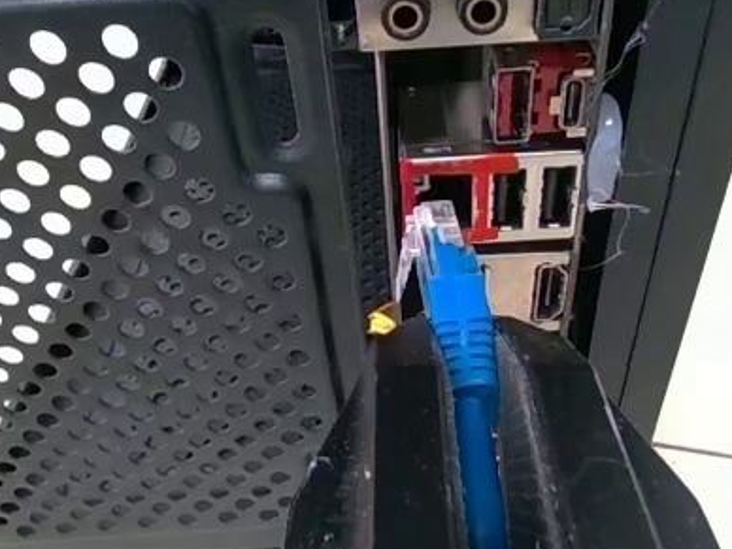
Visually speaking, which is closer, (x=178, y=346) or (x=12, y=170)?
(x=12, y=170)

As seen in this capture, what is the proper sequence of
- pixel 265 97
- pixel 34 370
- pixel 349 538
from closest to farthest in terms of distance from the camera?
1. pixel 349 538
2. pixel 265 97
3. pixel 34 370

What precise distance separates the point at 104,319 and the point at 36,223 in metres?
0.025

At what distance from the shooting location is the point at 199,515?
19.6cm

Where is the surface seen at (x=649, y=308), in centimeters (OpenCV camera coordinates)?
(6.0, 0.7, 15.4)

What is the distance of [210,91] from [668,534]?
9.2 centimetres

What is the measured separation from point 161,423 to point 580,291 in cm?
9.8

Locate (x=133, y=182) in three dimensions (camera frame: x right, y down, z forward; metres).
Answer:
(-0.040, -0.016, 0.129)

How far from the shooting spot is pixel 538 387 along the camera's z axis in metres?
0.071

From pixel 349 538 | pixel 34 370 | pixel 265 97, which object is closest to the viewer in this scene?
pixel 349 538

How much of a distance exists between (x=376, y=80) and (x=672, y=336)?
3.54 inches

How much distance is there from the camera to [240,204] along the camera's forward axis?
134 millimetres

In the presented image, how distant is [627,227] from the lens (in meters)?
0.141

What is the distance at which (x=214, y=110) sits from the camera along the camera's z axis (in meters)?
0.121

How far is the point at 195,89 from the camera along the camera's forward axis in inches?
4.65

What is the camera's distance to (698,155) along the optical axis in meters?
0.130

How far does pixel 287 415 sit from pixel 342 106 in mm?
79

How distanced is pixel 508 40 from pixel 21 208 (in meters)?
0.086

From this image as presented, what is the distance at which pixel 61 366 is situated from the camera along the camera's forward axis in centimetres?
15.4

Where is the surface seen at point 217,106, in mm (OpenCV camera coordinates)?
(-24, -27, 121)

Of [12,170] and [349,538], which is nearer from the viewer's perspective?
[349,538]

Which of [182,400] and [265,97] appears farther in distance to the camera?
[182,400]

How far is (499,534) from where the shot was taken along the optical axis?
0.073 metres
